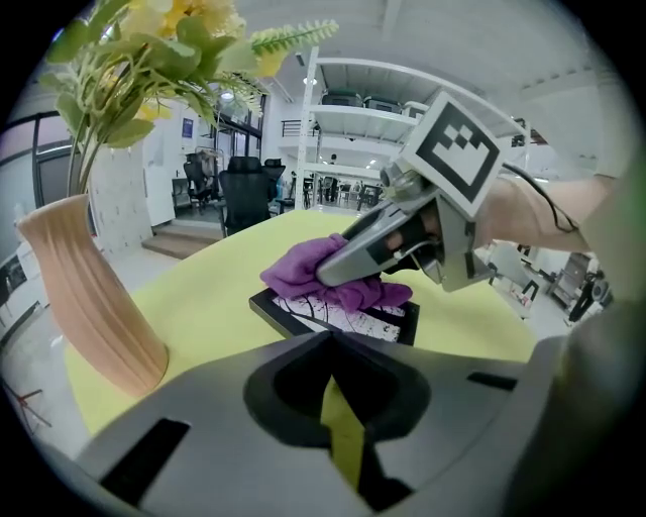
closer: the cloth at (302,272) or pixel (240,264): the cloth at (302,272)
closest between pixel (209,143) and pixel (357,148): pixel (209,143)
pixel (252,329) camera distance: 5.1 inches
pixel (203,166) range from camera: 111.4 inches
